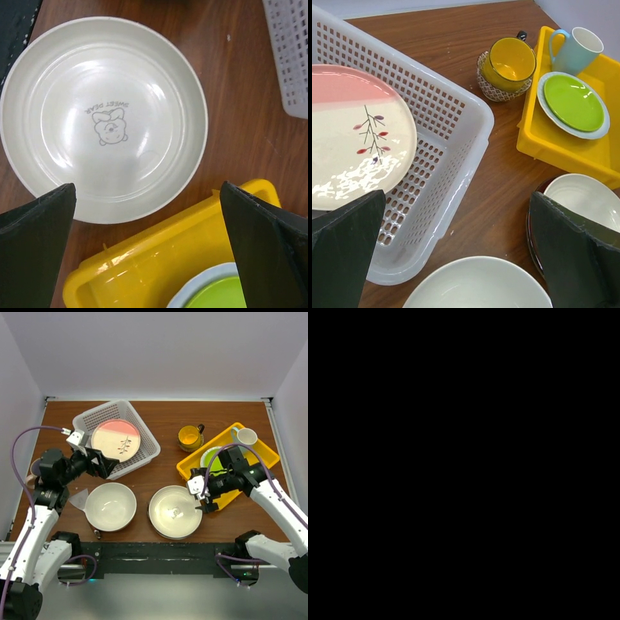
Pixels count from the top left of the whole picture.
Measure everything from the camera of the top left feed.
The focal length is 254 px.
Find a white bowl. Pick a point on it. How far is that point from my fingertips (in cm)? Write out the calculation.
Where the fingertips would meet: pixel (147, 188), depth ≈ 14.9 cm
White bowl: pixel (103, 115), depth ≈ 26.1 cm
Forward = object depth - fingertip depth = 26.1 - 14.9 = 11.2 cm
Right of the fingertips ≈ -4.7 cm
Down from the fingertips ≈ -6.1 cm
Total distance = √(forward² + right² + down²) = √(11.2² + (-4.7)² + (-6.1)²) = 13.6 cm
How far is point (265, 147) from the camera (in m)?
0.356
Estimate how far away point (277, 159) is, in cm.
36.2
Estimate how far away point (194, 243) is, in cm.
32.3
